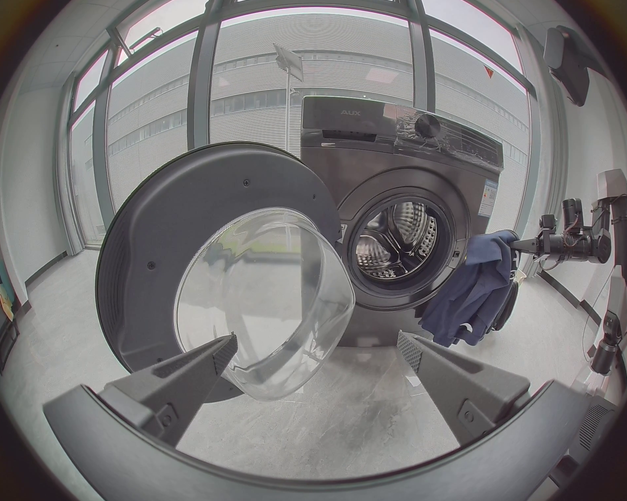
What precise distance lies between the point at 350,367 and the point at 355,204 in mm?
592

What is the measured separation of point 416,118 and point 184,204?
1.540 ft

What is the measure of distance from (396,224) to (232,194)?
703 mm

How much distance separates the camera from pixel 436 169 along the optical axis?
0.341m

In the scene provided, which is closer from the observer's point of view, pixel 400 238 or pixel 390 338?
pixel 390 338

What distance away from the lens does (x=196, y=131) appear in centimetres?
84.3

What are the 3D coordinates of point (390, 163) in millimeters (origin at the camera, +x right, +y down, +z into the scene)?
(179, -202, 350)

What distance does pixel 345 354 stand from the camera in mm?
628

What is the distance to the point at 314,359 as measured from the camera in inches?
10.99

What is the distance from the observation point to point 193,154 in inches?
5.36

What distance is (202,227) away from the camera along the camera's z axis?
152 millimetres

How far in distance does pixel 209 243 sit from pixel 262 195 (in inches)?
3.29

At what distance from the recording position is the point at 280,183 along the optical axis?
0.699ft

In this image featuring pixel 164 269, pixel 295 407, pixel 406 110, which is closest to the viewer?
pixel 164 269

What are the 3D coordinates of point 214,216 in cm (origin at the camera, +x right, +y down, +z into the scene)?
(-10.2, -3.5, 16.0)

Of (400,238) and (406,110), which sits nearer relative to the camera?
(406,110)

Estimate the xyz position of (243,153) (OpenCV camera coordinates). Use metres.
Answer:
(-0.075, -0.104, 0.161)

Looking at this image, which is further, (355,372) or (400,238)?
(400,238)

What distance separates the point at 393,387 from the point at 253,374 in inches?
21.50

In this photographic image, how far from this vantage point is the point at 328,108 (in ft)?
1.002

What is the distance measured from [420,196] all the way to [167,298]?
0.518 m

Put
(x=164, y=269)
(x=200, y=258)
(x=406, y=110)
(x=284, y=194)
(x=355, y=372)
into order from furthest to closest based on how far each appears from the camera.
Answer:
(x=355, y=372) > (x=406, y=110) > (x=284, y=194) > (x=200, y=258) > (x=164, y=269)

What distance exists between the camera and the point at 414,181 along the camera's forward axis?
1.210 feet
